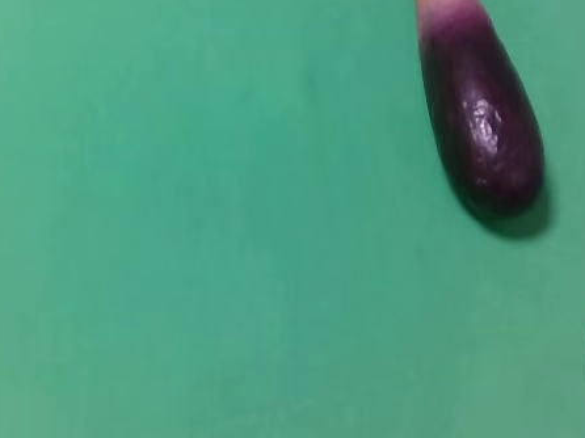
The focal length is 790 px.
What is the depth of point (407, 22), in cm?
42.1
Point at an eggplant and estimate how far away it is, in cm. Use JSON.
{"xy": [478, 93], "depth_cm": 35.5}
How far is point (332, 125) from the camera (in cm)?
39.1
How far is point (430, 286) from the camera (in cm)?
34.9
